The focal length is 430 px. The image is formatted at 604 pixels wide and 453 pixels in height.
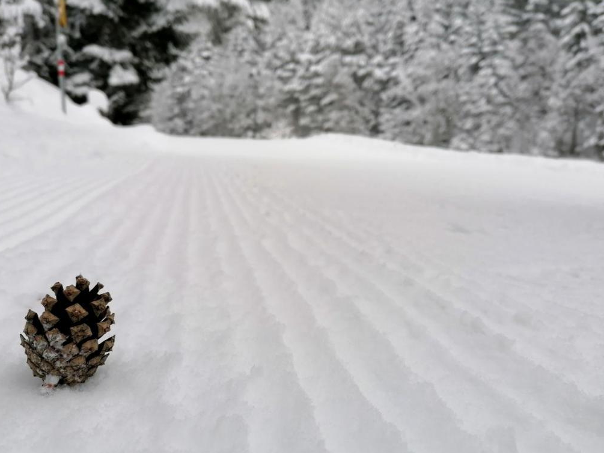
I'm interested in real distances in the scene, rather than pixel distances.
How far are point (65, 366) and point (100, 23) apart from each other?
584 inches

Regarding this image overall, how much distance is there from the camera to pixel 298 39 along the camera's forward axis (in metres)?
37.3

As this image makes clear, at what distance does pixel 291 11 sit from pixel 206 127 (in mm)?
15967

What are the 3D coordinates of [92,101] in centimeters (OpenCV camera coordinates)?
(-664, -396, 1365)

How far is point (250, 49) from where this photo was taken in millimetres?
39298

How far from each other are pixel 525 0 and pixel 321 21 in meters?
14.4

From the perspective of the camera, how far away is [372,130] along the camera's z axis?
35619 millimetres

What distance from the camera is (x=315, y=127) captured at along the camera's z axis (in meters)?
34.4

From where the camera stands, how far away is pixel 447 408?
113cm

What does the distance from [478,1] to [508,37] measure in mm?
3194

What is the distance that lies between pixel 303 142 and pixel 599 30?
56.1 ft

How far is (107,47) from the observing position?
13.9 meters

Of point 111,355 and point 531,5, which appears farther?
point 531,5

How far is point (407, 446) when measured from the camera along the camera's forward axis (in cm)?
98

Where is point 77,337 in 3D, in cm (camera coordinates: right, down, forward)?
(-56, 28, 107)

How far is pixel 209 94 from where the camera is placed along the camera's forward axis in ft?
118

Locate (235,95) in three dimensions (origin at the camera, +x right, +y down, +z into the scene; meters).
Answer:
(-5.57, -11.02, 35.95)

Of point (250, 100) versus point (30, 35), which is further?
point (250, 100)

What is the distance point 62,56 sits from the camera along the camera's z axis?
502 inches

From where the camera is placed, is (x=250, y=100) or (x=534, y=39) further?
(x=250, y=100)

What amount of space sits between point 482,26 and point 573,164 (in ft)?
68.6

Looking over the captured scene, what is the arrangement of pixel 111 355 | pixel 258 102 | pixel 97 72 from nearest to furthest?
pixel 111 355 → pixel 97 72 → pixel 258 102

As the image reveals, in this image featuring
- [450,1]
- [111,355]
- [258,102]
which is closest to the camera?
[111,355]
